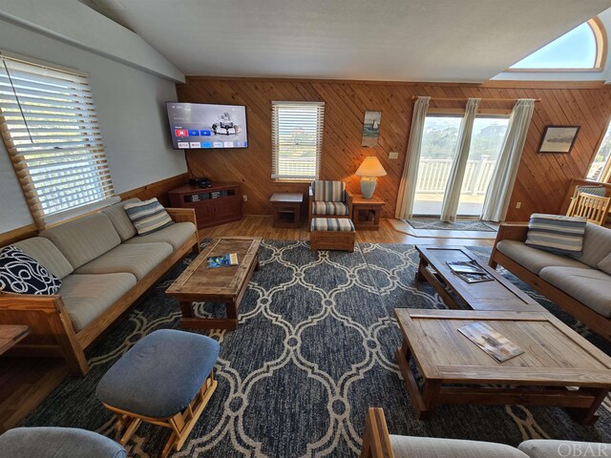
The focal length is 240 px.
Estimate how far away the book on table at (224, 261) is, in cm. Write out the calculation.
Opposite edges: (206, 262), (238, 258)
Real size ≈ 29.6 cm
Size in the image = √((238 - 206)² + (262 - 258)²) = 32 px
Depth = focal length · real size / size in the image = 240 · 29.6 / 32 = 222.0 cm
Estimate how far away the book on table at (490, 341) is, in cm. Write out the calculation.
Opposite edges: (458, 328), (523, 353)
Real size ≈ 41.5 cm
Size in the image = √((523 - 458)² + (353 - 328)²) = 70 px
Depth = focal length · real size / size in the image = 240 · 41.5 / 70 = 142.3 cm
